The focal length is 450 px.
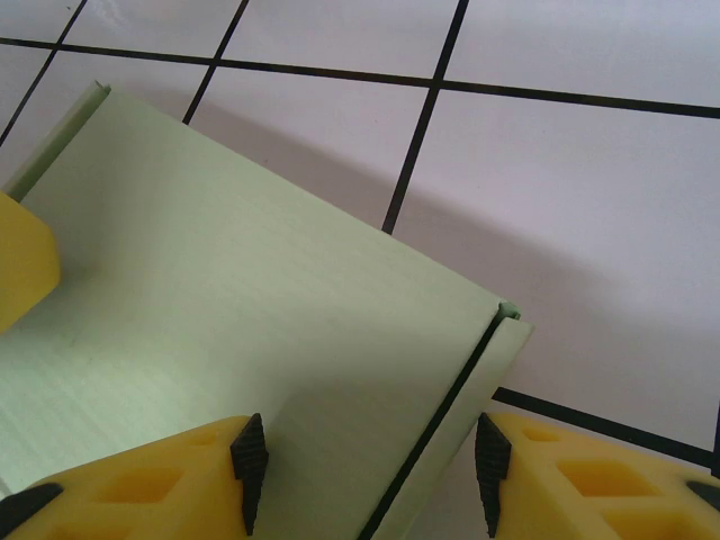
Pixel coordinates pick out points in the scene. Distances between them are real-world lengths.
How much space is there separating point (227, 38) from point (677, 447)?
0.725ft

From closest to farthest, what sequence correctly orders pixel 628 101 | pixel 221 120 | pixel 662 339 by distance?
pixel 662 339 → pixel 628 101 → pixel 221 120

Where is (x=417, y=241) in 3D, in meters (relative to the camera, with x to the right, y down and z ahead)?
(0.019, -0.011, 0.144)

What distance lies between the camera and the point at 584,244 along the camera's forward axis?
13.1 cm

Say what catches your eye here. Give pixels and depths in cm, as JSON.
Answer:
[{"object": "paper box", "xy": [248, 314], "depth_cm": 10.7}]

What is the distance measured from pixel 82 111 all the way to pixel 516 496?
0.524ft

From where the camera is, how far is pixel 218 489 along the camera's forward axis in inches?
2.67

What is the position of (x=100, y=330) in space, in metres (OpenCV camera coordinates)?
(-0.068, 0.015, 0.115)

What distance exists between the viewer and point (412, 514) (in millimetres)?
89

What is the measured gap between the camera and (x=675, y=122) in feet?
0.446

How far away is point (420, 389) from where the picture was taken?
9.3cm

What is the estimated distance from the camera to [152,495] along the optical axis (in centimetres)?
7.2

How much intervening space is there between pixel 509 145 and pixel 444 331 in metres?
0.082

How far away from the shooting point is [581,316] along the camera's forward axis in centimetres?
12.5

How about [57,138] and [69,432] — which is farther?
[57,138]

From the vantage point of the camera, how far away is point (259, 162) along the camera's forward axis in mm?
170

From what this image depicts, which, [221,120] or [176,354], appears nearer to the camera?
[176,354]

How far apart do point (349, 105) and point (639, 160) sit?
3.94 inches
